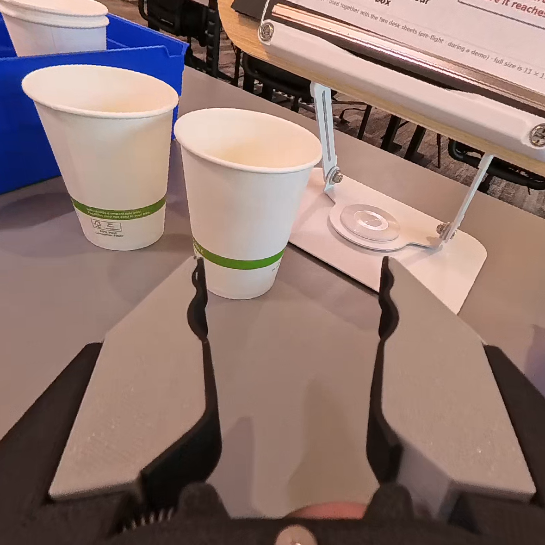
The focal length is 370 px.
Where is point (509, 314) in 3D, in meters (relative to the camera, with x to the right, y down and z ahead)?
(0.211, 0.038, 0.315)

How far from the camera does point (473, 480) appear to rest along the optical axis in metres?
0.06

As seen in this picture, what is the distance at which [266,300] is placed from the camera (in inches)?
11.19

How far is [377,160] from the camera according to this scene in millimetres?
533

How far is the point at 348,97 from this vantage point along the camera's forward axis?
332.9 centimetres

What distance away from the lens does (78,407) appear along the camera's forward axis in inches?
2.95

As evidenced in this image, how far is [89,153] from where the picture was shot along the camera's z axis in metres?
0.24

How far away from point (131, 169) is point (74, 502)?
0.759 ft

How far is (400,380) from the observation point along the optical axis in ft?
0.26

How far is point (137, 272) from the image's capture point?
287mm

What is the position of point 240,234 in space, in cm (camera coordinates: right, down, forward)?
(-1.8, -2.3, 23.5)

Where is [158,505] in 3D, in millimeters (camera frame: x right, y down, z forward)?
(-20, 42, 65)

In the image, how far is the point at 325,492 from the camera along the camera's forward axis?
183mm
